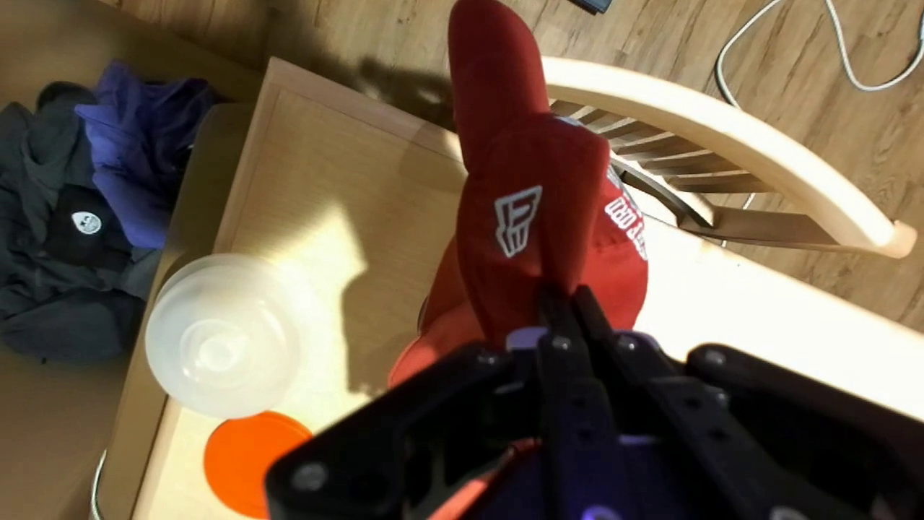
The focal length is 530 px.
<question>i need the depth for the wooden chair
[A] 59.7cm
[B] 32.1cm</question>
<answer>[A]</answer>
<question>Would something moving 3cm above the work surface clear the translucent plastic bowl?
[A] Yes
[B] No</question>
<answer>[B]</answer>
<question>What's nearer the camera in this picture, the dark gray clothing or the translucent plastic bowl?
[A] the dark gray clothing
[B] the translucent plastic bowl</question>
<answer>[B]</answer>
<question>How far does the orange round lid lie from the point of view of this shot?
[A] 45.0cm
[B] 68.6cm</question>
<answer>[B]</answer>
